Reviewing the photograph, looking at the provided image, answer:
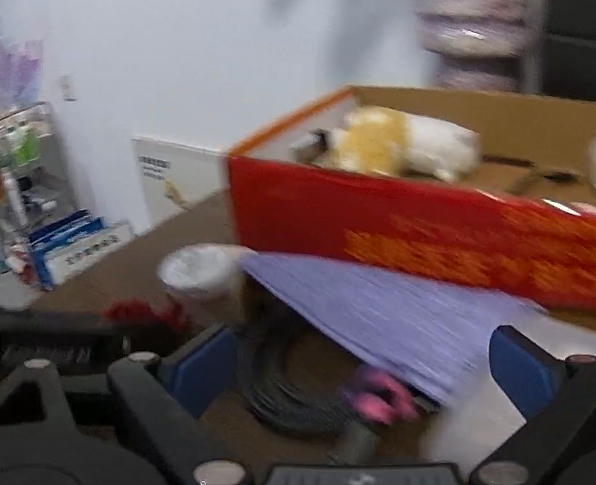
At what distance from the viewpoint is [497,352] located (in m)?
0.116

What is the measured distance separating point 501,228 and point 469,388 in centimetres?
10.1

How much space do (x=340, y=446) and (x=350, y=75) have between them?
0.633 m

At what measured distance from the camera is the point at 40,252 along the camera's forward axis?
1409 millimetres

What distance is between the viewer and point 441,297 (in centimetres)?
21.8

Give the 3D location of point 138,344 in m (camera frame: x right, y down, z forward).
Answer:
(-0.066, 0.042, 0.189)

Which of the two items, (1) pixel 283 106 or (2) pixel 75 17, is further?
(2) pixel 75 17

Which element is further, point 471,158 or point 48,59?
point 48,59

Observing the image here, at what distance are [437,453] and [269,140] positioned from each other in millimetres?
251

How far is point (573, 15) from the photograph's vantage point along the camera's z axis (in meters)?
0.380

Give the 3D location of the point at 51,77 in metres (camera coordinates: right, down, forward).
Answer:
(-0.848, -0.532, 1.409)

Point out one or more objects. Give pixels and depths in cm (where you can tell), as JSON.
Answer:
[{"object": "purple cloth", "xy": [395, 308], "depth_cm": 21.8}, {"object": "coiled black cable", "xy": [291, 392]}, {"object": "box", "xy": [493, 244], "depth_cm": 24.4}]

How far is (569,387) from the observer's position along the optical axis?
0.245ft

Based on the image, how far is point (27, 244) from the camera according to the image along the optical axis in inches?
57.42

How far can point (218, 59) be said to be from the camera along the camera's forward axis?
88.0cm

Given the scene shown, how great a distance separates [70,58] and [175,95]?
1.780ft

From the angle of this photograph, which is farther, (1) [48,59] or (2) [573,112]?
(1) [48,59]

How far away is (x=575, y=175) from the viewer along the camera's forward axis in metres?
0.378
